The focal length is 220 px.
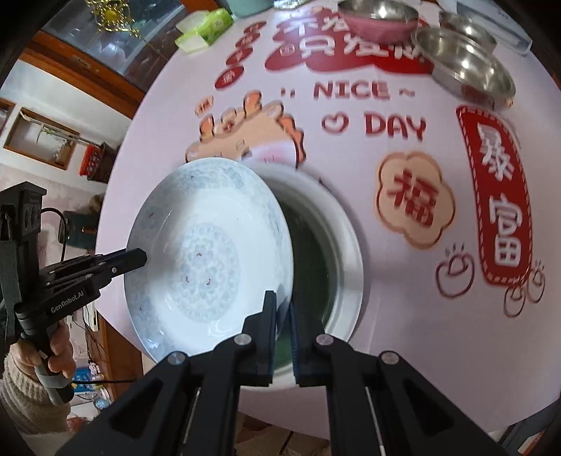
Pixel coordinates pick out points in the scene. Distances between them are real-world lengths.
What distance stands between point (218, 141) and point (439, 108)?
0.914ft

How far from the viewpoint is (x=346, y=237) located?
163 millimetres

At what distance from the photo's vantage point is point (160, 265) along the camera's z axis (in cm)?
18.2

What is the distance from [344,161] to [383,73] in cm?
15.2

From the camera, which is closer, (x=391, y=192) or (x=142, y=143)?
(x=391, y=192)

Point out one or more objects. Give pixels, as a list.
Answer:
- tissue box (207,27)

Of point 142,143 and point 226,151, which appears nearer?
point 226,151

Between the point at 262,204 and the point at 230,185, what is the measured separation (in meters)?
0.035

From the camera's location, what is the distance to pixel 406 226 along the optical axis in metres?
0.164

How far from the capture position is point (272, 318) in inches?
3.59

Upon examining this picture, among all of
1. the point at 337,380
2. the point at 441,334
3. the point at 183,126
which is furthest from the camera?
the point at 183,126

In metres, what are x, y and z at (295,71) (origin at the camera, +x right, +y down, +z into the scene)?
(0.019, -0.235, 0.228)

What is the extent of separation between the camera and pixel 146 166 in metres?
0.305

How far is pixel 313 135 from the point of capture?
20.5cm

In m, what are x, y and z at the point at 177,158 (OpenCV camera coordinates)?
(-0.155, -0.124, 0.274)

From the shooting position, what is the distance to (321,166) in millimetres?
198

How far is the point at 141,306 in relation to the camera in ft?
0.548

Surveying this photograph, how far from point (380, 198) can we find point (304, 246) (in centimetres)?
8.2
